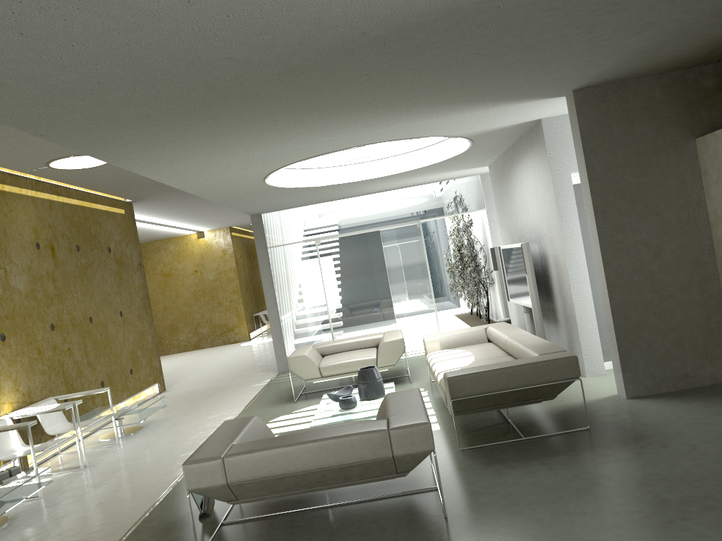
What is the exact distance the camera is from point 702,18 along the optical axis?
3.98m

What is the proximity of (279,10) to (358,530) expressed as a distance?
9.35ft

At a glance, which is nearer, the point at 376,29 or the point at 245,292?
the point at 376,29

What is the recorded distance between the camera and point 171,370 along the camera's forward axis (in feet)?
45.0

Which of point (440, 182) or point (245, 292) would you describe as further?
point (245, 292)

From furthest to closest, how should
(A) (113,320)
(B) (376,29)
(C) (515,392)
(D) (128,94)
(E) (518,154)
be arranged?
(A) (113,320)
(E) (518,154)
(C) (515,392)
(D) (128,94)
(B) (376,29)

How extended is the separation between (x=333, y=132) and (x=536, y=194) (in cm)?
285

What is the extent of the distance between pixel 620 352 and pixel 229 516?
11.4 ft

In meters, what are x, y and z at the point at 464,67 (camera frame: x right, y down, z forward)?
(0.69, -1.34, 4.13)

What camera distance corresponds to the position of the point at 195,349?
700 inches

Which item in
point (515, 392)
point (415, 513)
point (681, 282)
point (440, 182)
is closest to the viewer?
point (415, 513)

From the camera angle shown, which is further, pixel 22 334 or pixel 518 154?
pixel 518 154

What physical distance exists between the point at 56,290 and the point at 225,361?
6.13m

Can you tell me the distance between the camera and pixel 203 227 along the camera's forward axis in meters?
16.9

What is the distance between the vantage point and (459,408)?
4.90m

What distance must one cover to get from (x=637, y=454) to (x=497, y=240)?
6.56 meters

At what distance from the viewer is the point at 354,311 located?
1045cm

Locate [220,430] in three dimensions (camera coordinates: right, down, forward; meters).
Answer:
(-0.97, 1.11, 4.33)

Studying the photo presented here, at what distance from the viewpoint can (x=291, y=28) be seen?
9.79 feet

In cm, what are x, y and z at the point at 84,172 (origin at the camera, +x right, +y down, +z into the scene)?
(-349, -123, 789)

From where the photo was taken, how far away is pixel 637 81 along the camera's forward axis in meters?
5.35

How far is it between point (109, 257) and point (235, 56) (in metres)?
7.13

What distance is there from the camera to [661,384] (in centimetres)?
538
